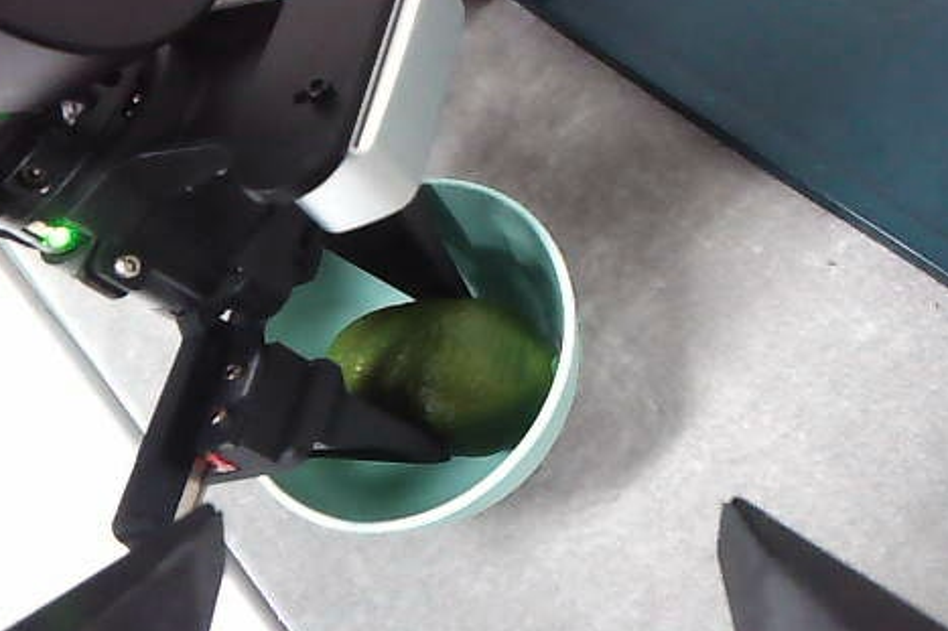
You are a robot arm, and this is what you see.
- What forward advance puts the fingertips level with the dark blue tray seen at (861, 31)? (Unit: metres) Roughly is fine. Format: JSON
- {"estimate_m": 0.24}
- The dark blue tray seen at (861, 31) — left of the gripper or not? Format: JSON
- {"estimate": false}
